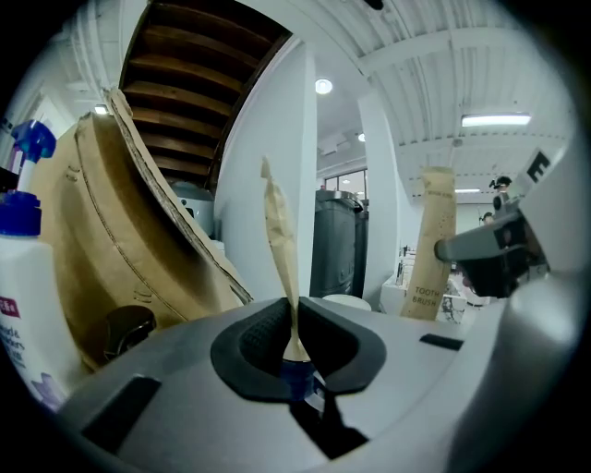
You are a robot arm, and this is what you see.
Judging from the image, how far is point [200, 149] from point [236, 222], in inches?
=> 43.5 inches
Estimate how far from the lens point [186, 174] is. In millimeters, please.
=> 1483 millimeters
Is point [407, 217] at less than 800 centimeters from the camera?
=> yes
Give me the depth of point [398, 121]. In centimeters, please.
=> 152.3 centimeters
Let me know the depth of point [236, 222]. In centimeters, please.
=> 106.9 centimeters
